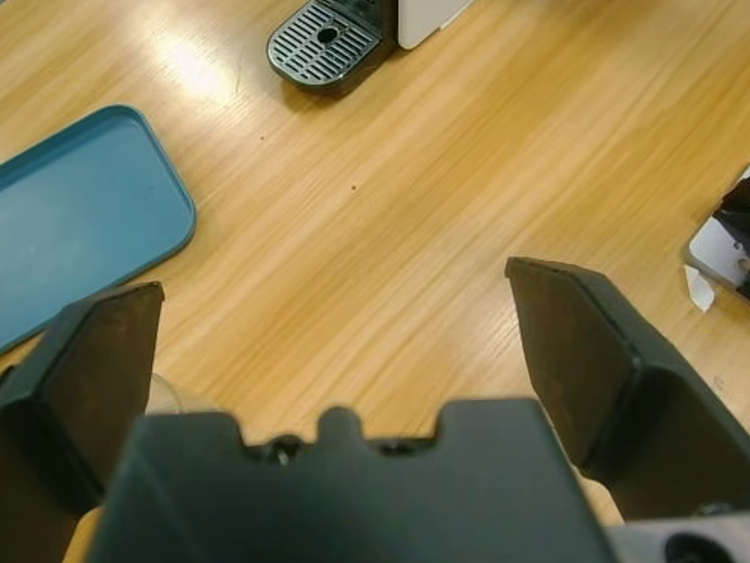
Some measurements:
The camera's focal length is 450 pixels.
<question>Judging by the image, which way, down or up, should the grate at 317,44 go to reach the blue tray at 92,206? Format: JSON</question>
<answer>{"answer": "down"}</answer>
<question>Would the grate at 317,44 be too wide for fingers opened to 5 in? Format: JSON</question>
<answer>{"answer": false}</answer>
<question>Pretend the robot grabs the grate at 317,44 and brings it to the blue tray at 92,206. Does the gripper carry it left or right in the frame? Format: JSON</question>
<answer>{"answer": "left"}</answer>
